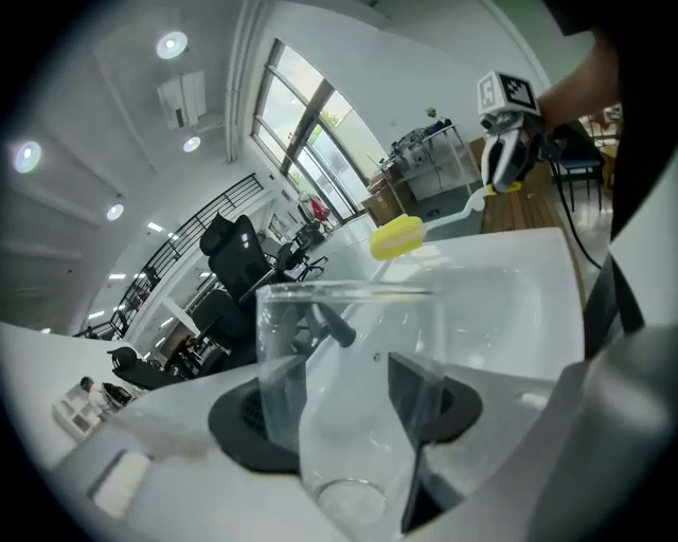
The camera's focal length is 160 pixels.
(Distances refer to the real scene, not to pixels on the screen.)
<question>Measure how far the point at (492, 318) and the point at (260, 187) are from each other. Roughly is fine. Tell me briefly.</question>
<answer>Around 673 centimetres.</answer>
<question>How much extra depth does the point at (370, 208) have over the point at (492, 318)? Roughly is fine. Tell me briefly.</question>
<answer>211 centimetres.</answer>
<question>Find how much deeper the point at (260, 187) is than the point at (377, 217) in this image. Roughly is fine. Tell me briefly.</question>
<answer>267 centimetres behind.</answer>
